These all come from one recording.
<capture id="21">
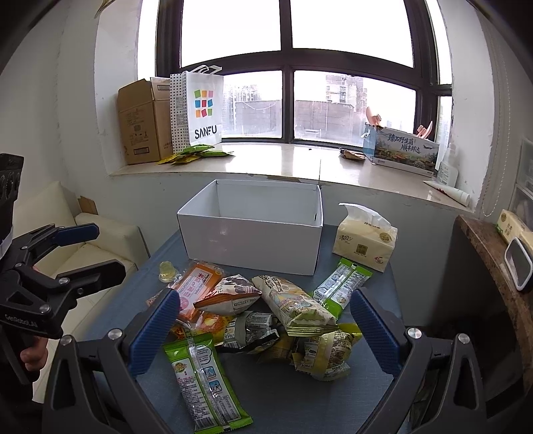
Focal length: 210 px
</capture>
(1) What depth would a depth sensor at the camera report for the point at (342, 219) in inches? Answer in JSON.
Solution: {"estimate_in": 21.7}
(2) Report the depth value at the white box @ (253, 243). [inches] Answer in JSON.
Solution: {"estimate_in": 15.3}
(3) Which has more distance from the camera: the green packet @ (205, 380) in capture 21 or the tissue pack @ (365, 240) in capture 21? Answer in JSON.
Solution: {"estimate": "tissue pack"}
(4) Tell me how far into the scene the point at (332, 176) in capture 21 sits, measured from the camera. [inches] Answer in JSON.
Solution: {"estimate_in": 21.4}
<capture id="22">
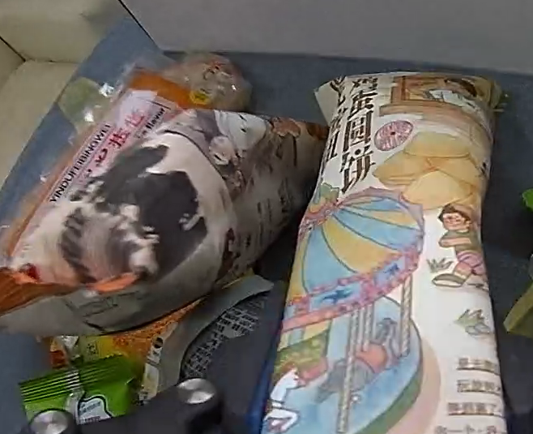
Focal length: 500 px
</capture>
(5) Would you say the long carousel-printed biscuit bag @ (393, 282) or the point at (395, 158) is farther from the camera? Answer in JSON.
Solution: {"estimate": "point at (395, 158)"}
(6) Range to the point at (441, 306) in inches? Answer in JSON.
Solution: {"estimate_in": 3.5}
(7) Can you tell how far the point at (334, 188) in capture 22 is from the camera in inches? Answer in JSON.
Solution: {"estimate_in": 5.1}
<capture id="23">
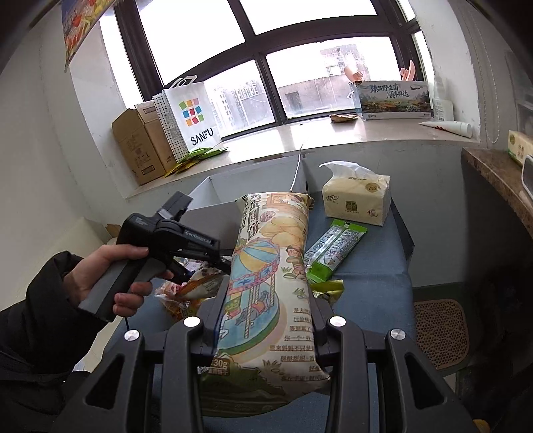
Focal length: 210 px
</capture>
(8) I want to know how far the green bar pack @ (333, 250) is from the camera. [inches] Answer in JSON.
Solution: {"estimate_in": 13.5}
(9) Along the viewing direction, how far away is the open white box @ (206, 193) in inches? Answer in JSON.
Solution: {"estimate_in": 22.9}
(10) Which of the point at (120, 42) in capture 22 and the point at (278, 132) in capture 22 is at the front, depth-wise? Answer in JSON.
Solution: {"estimate": "point at (278, 132) in capture 22"}
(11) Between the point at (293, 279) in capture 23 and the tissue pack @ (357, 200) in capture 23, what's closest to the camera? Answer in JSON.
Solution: {"estimate": "point at (293, 279) in capture 23"}
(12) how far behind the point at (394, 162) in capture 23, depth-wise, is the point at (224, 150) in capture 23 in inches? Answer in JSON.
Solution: {"estimate_in": 14.3}
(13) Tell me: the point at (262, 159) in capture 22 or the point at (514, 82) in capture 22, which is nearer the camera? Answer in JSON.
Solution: {"estimate": "point at (262, 159) in capture 22"}
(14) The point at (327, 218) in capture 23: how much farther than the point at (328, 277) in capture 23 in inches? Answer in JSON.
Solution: {"estimate_in": 5.1}
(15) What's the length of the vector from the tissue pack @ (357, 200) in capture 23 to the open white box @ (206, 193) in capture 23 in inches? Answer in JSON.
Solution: {"estimate_in": 16.2}
